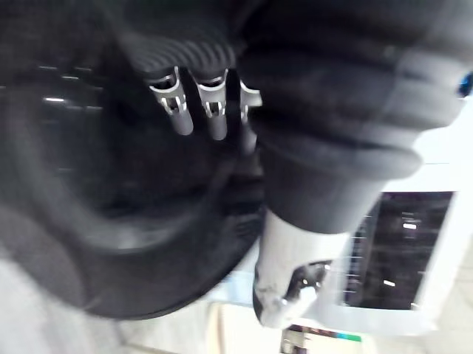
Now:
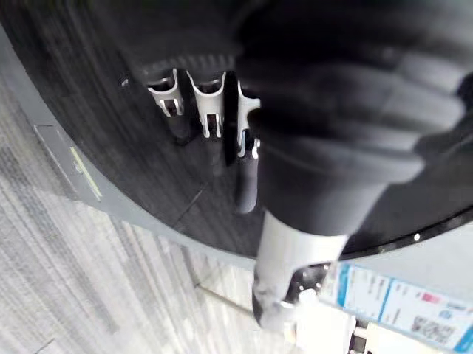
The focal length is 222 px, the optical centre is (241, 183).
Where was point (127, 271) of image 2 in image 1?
[42, 334]
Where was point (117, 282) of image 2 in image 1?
[31, 347]
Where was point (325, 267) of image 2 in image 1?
on the gripper
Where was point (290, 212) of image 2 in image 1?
on the gripper
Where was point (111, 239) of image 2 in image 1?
[26, 298]
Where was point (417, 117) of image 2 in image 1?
on the gripper
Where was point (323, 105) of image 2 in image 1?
on the gripper
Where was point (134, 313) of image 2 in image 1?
out of view
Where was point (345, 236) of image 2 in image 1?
on the gripper
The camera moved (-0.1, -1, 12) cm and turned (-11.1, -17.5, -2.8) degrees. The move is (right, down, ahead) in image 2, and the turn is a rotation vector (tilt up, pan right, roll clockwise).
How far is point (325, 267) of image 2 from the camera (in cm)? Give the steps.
Same point in image 1: it moves with the camera, so can't triangulate
Depth ≈ 7.5 cm
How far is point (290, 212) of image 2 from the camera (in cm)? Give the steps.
Same point in image 1: it moves with the camera, so can't triangulate
Depth ≈ 6.7 cm
